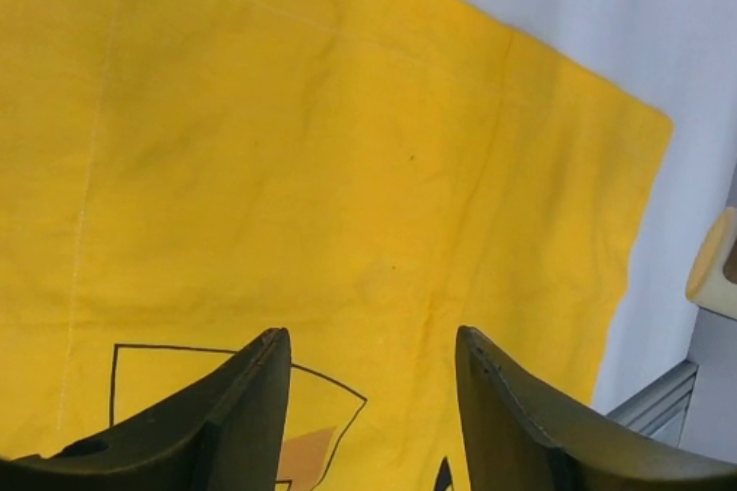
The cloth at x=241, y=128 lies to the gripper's left.
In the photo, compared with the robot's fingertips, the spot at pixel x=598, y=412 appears lower.
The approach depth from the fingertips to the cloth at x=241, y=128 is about 13.1 centimetres.
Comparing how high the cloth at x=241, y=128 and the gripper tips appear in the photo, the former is higher.
